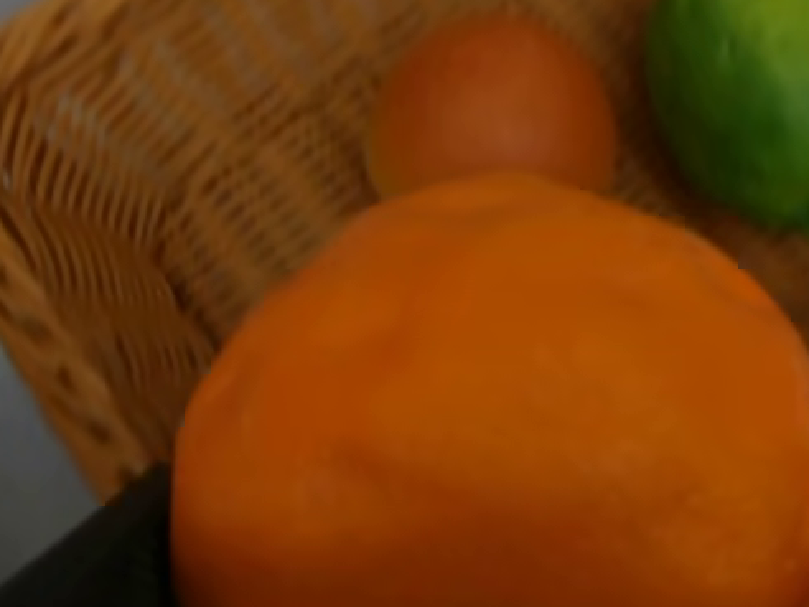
Q1. What's the move from fingertips to the peach-like fruit seen at 491,106, per gripper axis? Use a full sentence.
A1. In the end effector's own frame, reaching the peach-like fruit seen at 491,106 takes a move of 0.0 inches left, 0.6 inches up and 5.0 inches forward.

Q2. In 3D, how far are the fingertips from the orange seen at 508,409? Use a full sentence.
A2. Measured from the fingertips, the orange seen at 508,409 is 1.6 inches away.

